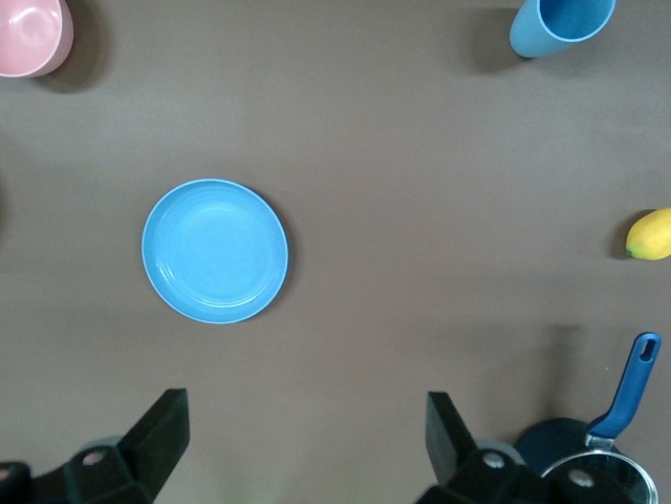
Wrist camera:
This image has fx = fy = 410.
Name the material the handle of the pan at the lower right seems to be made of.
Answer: Blue plastic or silicone
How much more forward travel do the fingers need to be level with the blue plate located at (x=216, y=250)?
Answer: 15.9 inches.
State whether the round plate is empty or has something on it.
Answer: Empty
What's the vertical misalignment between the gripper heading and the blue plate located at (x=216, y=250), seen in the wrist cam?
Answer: Up: 0.7 inches.
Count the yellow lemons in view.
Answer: There is one yellow lemon in view.
